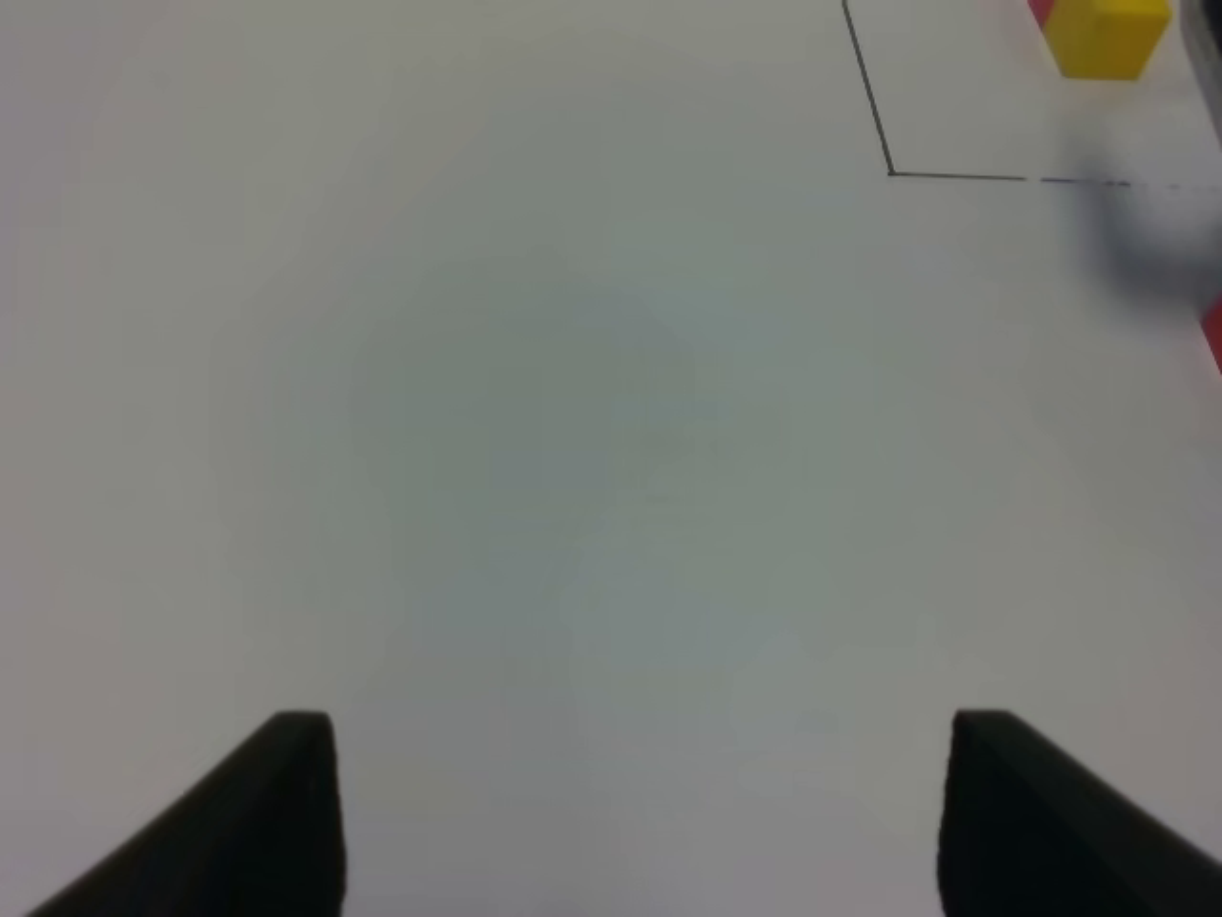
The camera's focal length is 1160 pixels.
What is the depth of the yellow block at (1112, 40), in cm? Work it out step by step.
Real span: about 4.8 cm
Edges: (1047, 40), (1158, 40)
Apparent span = 1158 - 1047 = 111 px
Depth = focal length * real span / apparent span = 1160 * 4.8 / 111 = 50.2 cm
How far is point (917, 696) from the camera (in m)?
0.329
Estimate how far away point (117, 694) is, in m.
0.317
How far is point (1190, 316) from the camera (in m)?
0.435
